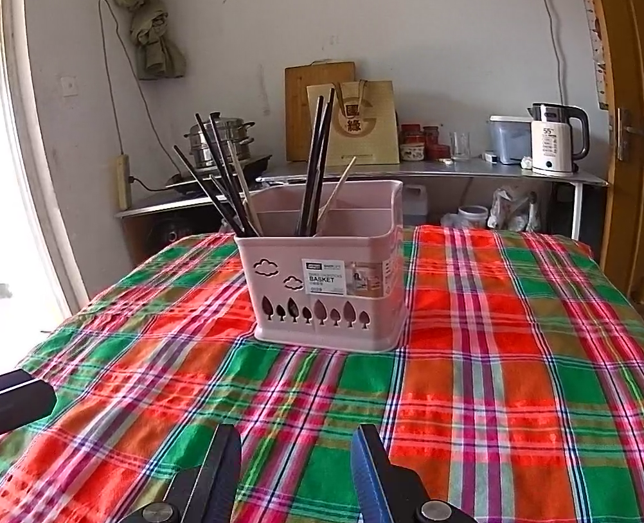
Between pixel <214, 285> and pixel <117, 239>, the one that lies farther from the camera is pixel <117, 239>.
Between pixel <269, 49> and pixel <280, 513>, the one that lies farther from the camera is pixel <269, 49>.
Between pixel <567, 152> and pixel <511, 236>, the one that lies farther from the camera is pixel <567, 152>.
The straight-line distance between pixel <280, 513> and pixel <214, 285> is 38.1 cm.
In camera coordinates, pixel <430, 88> has a depth of 152.2 cm.
The distance from pixel <430, 88> to pixel <511, 236> is 115.0 cm.
